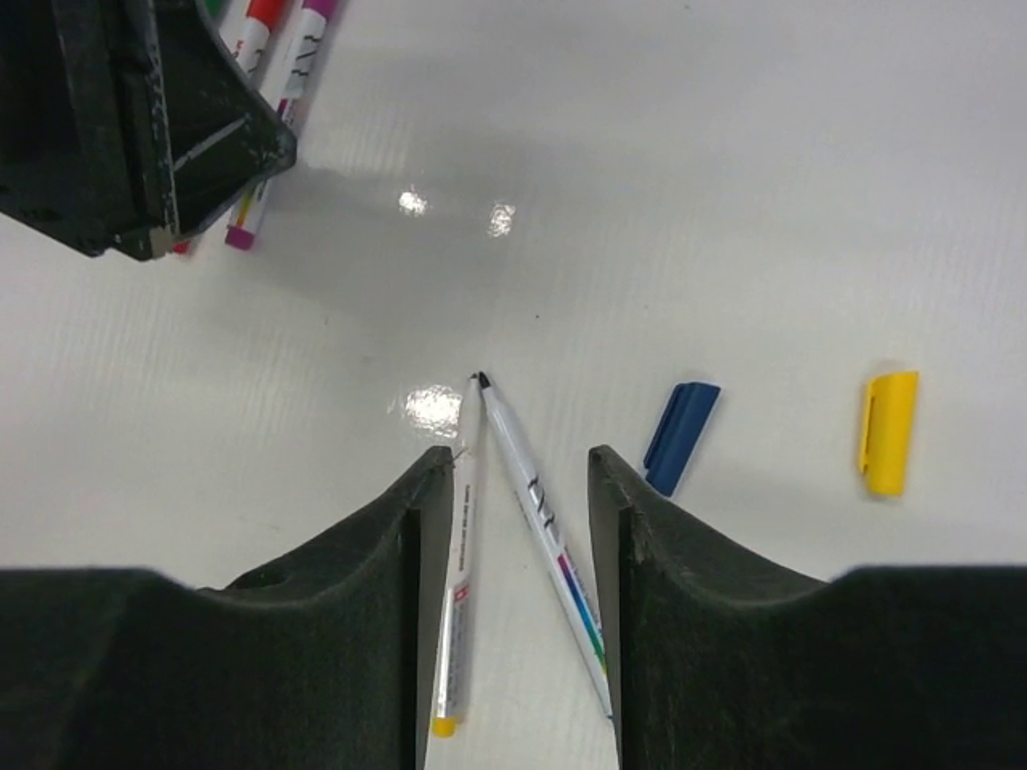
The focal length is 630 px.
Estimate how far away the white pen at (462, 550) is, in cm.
22.9
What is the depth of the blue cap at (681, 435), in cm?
22.1
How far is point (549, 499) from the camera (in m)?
0.229
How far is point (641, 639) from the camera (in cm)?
8.1
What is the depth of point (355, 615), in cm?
6.4
